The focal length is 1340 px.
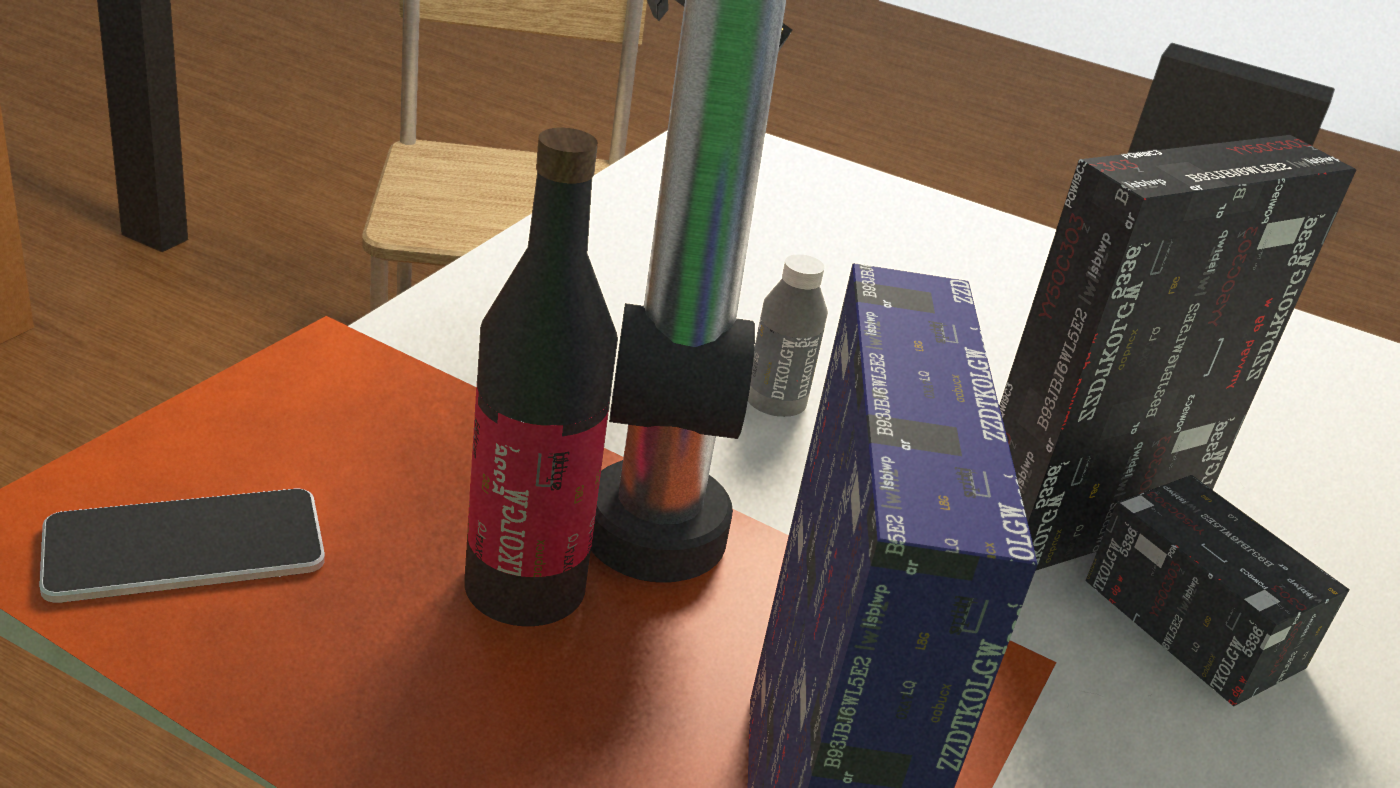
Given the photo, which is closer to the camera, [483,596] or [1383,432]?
[483,596]

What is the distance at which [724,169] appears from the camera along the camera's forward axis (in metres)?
0.765

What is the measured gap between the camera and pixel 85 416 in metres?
2.382

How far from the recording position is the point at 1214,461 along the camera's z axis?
3.179ft

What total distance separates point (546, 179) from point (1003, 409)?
0.369 m

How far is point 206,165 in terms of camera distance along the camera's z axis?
3248 mm

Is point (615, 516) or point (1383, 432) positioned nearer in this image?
point (615, 516)

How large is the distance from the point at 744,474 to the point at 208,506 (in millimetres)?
365

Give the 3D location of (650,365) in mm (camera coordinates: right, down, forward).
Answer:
(-29, -17, 788)

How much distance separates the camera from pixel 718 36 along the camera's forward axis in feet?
2.442

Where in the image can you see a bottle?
[542, 406]

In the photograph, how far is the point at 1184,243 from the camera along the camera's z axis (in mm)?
801

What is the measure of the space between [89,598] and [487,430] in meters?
0.257

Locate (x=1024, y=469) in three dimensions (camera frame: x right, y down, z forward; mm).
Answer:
(213, 50, 882)

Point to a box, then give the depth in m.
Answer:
(1214,587), 0.837 m

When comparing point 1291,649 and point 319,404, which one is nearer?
point 1291,649

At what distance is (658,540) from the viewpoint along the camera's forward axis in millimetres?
843

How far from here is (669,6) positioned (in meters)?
4.776

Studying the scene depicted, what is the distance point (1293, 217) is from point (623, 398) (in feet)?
1.434
